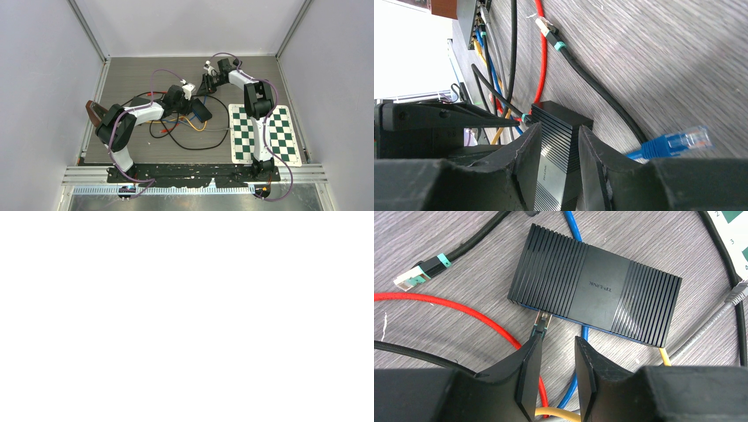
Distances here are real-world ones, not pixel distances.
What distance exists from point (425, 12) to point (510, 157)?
743mm

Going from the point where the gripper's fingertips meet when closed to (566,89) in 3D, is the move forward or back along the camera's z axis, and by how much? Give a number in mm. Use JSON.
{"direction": "forward", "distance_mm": 57}

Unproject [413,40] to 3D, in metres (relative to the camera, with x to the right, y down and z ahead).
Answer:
(-0.516, -0.230, 0.655)

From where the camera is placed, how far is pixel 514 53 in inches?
9.75

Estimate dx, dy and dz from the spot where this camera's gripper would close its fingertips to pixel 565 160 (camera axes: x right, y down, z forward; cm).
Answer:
(0.6, 3.4, 2.9)

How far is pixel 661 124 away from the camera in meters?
0.13

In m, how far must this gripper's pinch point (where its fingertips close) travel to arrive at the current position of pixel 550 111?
0.05

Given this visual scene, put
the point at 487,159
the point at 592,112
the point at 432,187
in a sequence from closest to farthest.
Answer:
the point at 432,187
the point at 487,159
the point at 592,112

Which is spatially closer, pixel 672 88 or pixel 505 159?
pixel 505 159

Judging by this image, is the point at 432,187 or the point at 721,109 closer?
the point at 432,187

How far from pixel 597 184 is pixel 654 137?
8.9 centimetres

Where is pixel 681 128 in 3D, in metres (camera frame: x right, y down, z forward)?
(0.076, 0.014, 0.120)

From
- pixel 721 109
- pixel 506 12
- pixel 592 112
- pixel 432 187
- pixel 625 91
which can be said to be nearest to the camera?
pixel 432 187

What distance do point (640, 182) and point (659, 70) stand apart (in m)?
0.11

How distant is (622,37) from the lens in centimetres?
14.1

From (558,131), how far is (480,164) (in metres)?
0.11

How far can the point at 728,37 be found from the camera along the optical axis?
0.10m

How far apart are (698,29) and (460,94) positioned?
664 millimetres

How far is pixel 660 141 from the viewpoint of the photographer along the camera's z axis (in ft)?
0.41

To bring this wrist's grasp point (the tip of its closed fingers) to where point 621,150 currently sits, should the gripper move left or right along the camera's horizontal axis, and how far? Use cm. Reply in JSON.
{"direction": "right", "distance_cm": 5.4}

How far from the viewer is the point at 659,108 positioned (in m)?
0.13

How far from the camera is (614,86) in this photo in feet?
0.51

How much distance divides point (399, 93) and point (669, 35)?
3.262 ft

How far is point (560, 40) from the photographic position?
18.9cm

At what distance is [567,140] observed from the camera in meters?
0.17

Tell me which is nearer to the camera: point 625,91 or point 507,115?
point 625,91

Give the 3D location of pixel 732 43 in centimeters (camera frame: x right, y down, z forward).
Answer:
(8.5, -3.1, 9.4)
